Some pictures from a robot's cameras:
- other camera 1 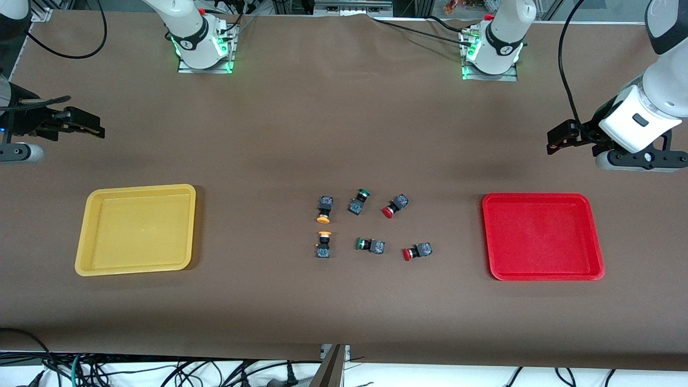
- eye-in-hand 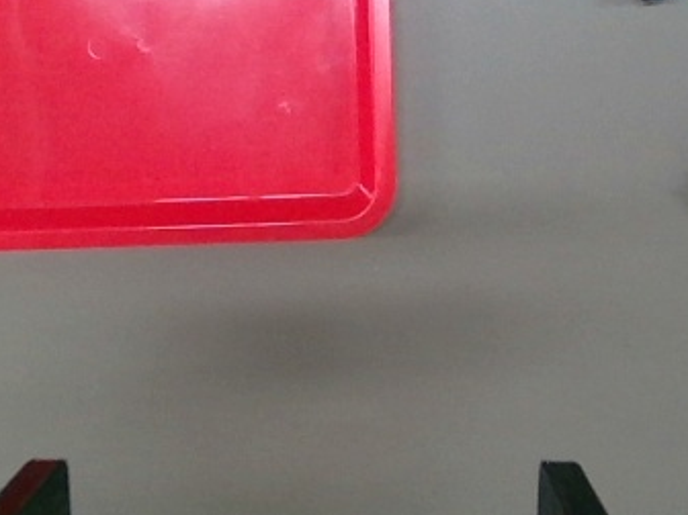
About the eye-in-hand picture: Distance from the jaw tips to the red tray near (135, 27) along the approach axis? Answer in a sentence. Ignoring sideways offset, the red tray near (135, 27) is ahead of the fingertips along the tool axis by 38.0 cm.
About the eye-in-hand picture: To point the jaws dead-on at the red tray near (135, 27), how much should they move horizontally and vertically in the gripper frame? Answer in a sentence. Lining the jaws up with the red tray near (135, 27) requires a translation of 13.8 cm to the left and 13.1 cm up.
